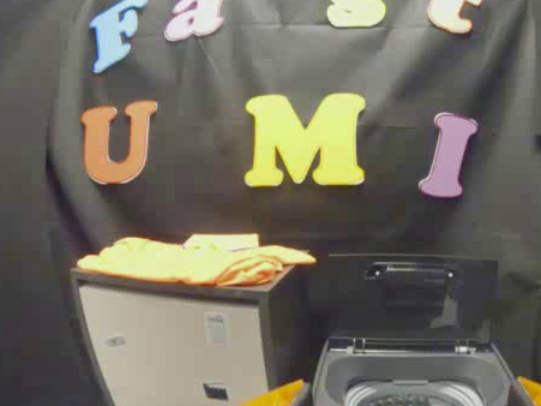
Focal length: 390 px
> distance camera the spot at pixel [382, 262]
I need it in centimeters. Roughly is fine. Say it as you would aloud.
Seventy-eight centimetres
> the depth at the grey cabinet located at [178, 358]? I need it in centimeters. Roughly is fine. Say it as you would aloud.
Sixty-six centimetres
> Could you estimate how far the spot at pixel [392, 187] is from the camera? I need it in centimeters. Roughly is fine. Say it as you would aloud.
One hundred fourteen centimetres
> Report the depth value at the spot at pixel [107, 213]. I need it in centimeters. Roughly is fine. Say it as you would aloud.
One hundred thirty-three centimetres
